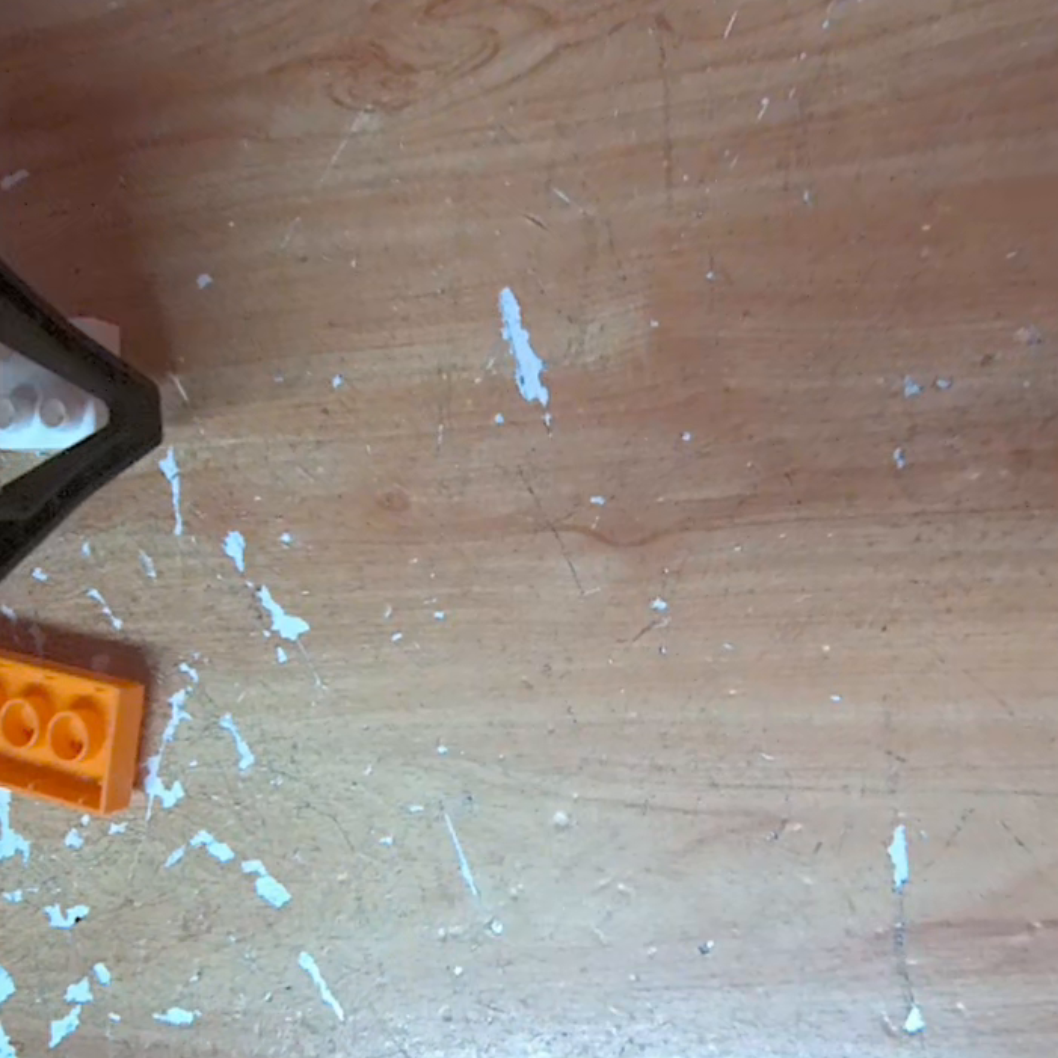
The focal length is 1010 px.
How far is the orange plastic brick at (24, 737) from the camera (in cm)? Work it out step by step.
Physical span ~ 3.3 cm
Opposite edges: (11, 787), (44, 662)
Apparent span = sqrt((44 - 11)**2 + (787 - 662)**2) = 129 px
Distance from the camera = focal length * physical span / apparent span = 1010 * 3.3 / 129 = 25.8 cm
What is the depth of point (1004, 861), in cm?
21.9
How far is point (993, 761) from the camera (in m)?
0.219
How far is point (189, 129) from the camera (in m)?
0.269
